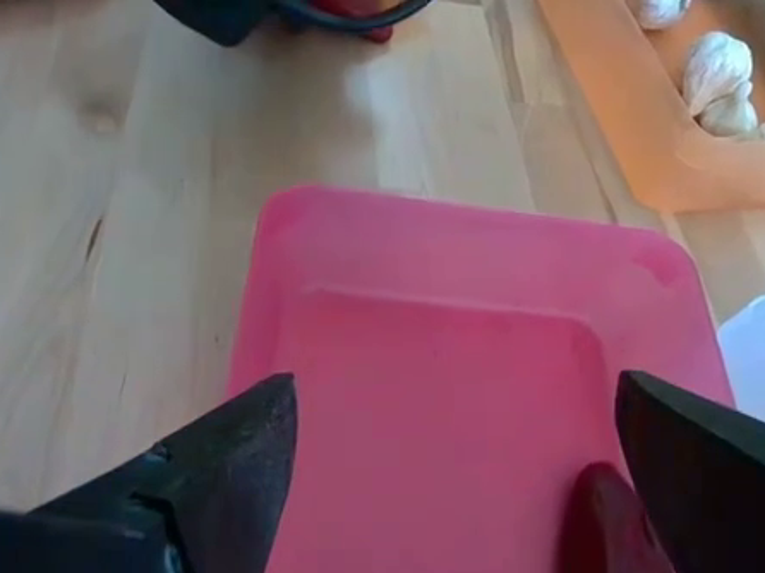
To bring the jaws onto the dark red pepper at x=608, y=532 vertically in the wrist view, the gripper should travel 10.4 cm down.
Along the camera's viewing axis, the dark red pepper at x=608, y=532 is 21.8 cm out.
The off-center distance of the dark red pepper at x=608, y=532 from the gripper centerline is 7.1 cm right.
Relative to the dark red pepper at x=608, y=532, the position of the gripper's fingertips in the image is higher.
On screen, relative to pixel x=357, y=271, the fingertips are lower.
